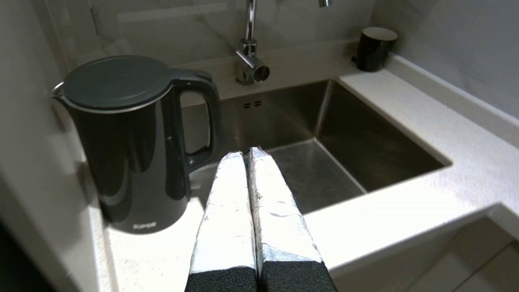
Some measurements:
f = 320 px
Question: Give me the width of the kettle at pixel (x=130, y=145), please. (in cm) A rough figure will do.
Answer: 19 cm

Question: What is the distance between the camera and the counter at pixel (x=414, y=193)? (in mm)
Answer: 569 mm

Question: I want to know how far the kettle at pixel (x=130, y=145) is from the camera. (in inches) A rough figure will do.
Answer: 15 in

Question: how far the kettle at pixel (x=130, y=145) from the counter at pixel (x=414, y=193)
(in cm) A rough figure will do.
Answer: 51 cm

